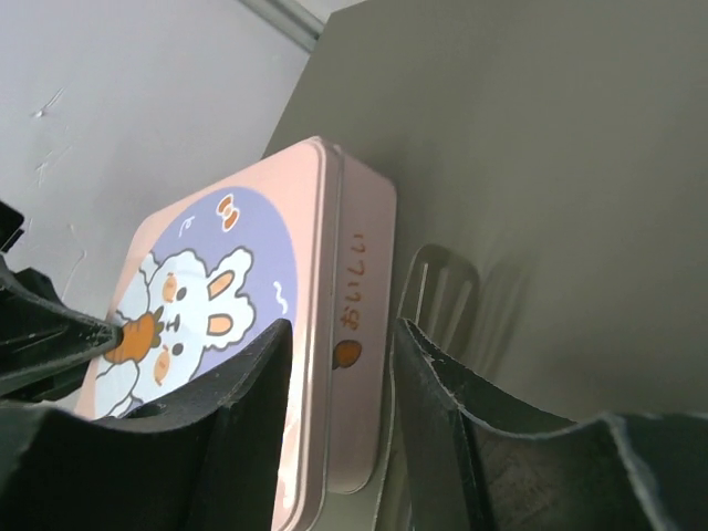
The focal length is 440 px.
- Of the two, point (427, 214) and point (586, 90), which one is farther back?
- point (427, 214)
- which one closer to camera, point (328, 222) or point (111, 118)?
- point (328, 222)
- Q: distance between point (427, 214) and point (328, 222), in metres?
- 0.065m
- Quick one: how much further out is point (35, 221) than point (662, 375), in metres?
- 0.313m
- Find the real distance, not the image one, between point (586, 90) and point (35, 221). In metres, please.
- 0.500m
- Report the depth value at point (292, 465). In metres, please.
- 0.161m
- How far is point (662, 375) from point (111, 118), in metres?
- 0.503m
